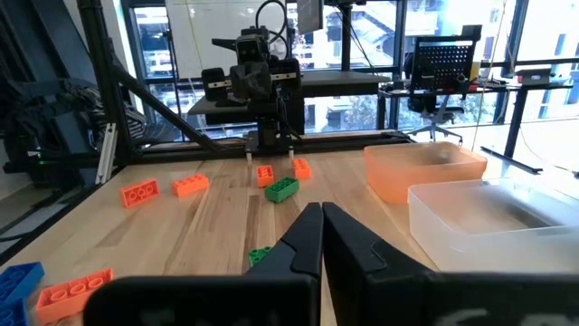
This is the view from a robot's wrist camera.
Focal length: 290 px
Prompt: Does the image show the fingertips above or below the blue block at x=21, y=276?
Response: The fingertips appear above the blue block at x=21, y=276 in the image.

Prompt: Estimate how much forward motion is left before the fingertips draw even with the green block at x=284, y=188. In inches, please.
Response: 14.8 inches forward.

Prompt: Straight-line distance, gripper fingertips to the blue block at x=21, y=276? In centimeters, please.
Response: My estimate: 39.6 centimeters.

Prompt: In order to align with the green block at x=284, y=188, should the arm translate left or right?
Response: Pretty sure it's left.

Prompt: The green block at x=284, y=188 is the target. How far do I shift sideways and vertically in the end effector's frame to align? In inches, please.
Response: It's 1.2 inches left and 6.7 inches down in the gripper's frame.

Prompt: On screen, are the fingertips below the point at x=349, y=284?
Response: No.

